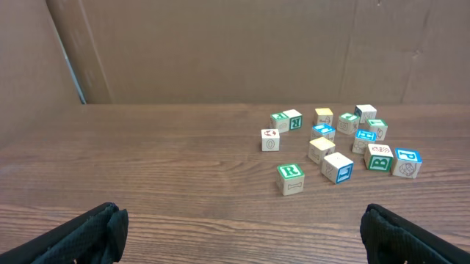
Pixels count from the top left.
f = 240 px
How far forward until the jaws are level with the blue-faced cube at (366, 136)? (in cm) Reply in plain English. The forward offset of the blue-faced cube at (366, 136) from the gripper's fingertips along the approach axis is 28.1 cm.
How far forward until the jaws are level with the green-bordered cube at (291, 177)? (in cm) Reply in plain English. The green-bordered cube at (291, 177) lies ahead of the gripper tips, along the gripper axis, by 18.9 cm.
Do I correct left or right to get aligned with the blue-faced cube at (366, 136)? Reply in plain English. Horizontally, the blue-faced cube at (366, 136) is offset from the gripper to the right.
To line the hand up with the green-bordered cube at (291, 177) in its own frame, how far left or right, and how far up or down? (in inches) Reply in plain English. The alignment correction needed for the green-bordered cube at (291, 177) in the end effector's frame is 2.9 in right and 4.8 in down.
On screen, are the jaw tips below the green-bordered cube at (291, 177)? Yes.
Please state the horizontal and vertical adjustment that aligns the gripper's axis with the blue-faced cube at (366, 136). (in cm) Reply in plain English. To line the gripper up with the blue-faced cube at (366, 136) in its own frame, it should move 21.7 cm right and 10.7 cm down.
